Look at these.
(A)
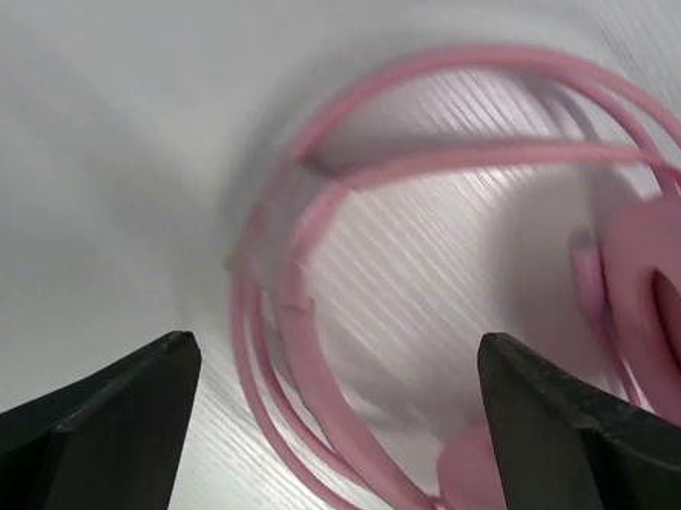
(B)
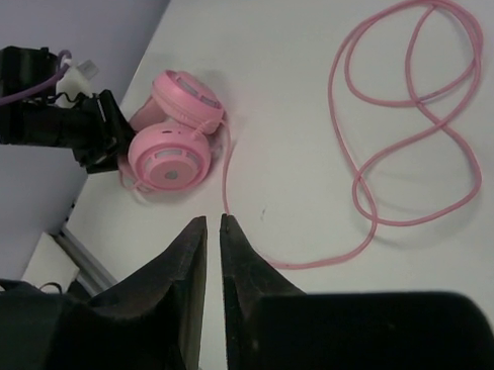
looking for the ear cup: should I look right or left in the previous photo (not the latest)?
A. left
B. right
B. right
